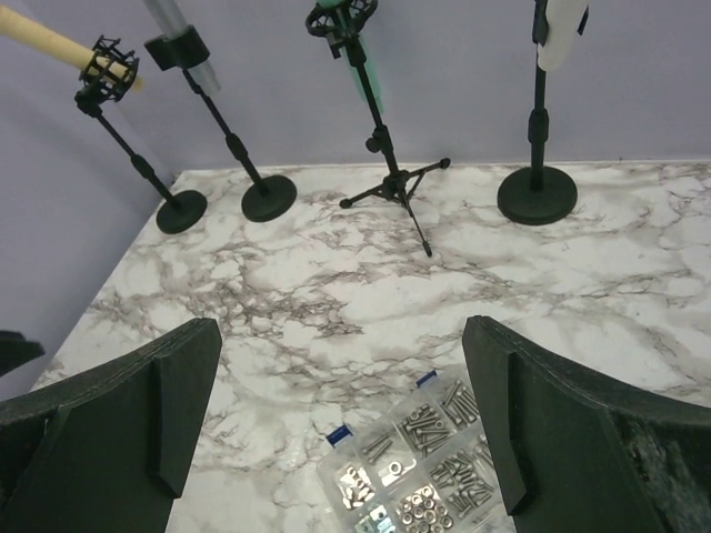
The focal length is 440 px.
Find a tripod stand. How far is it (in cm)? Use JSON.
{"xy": [337, 22], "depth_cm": 53.2}
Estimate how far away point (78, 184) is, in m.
0.820
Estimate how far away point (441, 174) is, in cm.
73.2
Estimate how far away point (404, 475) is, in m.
0.470
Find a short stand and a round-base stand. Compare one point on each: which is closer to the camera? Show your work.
Short stand: at (270, 197), depth: about 80.7 cm
Round-base stand: at (524, 205), depth: about 62.4 cm
Depths: 62.4 < 80.7
Answer: round-base stand
